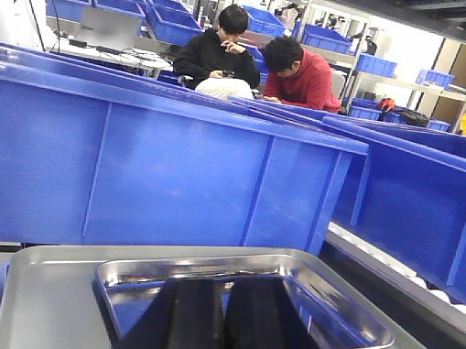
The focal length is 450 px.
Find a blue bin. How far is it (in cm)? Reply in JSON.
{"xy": [78, 161], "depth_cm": 45.6}
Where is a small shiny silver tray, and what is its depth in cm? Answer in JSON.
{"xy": [351, 337], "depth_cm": 45.3}
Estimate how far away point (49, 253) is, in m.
0.46
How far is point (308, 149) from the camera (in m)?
0.58
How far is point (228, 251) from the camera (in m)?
0.55
